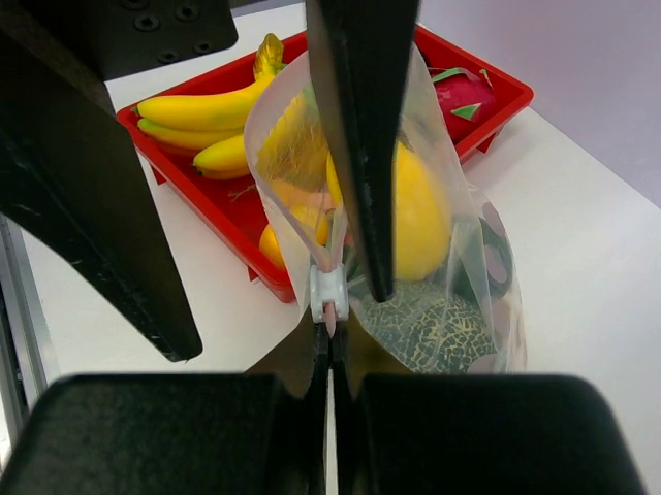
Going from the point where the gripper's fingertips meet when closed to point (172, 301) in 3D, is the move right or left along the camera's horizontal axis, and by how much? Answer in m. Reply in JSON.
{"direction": "left", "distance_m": 0.039}

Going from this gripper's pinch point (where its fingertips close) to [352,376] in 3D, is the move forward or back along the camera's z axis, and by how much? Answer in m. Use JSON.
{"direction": "back", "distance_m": 0.072}

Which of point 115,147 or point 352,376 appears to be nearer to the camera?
point 352,376

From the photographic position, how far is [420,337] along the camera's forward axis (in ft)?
0.659

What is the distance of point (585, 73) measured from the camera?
543 millimetres

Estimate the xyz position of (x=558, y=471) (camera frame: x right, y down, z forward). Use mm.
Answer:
(17, 16, 30)

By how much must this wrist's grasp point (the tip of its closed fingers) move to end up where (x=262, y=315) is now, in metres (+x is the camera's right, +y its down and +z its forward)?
(-0.070, 0.043, 0.253)

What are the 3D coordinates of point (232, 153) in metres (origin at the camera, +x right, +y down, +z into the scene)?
(-0.109, -0.106, 0.432)

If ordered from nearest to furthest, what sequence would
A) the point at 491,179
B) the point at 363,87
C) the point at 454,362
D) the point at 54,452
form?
the point at 54,452, the point at 363,87, the point at 454,362, the point at 491,179

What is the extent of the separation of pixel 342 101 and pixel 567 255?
49.0 centimetres

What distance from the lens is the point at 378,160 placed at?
0.079 m

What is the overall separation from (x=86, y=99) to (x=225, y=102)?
0.349 metres

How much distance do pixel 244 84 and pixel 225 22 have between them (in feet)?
1.474

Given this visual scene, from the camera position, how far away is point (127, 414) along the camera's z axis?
0.106ft

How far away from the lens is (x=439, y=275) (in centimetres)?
22.5

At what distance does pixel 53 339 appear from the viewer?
0.373 metres

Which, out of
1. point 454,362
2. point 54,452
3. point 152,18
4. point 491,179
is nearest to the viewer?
point 54,452

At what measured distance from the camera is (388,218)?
0.088 metres

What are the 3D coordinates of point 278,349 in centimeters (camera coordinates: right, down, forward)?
(-1.3, 2.3, 9.5)

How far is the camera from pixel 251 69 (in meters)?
0.515

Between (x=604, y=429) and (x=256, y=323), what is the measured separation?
1.254ft

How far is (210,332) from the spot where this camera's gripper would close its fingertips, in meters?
0.274

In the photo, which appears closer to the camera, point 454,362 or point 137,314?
point 137,314

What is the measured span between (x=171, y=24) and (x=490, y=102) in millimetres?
480

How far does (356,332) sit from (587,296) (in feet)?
1.436

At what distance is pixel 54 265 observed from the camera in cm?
41.5

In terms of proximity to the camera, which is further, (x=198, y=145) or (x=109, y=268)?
(x=198, y=145)
